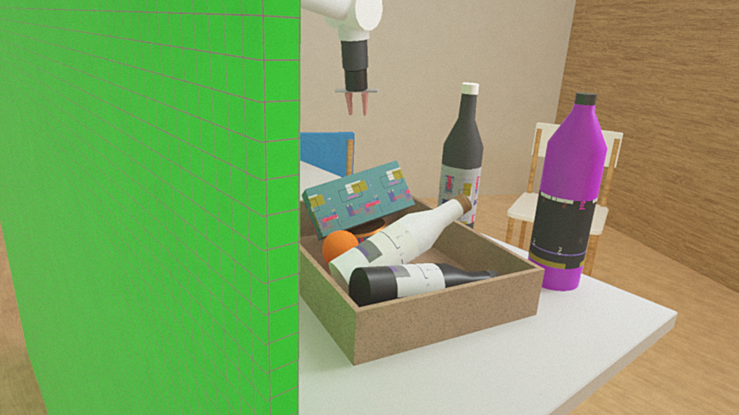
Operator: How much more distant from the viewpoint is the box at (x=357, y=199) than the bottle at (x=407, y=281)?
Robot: approx. 9.1 in
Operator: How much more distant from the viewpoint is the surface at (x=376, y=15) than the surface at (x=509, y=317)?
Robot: approx. 18.9 in
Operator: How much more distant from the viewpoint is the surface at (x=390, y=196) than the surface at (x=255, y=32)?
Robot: approx. 27.5 in
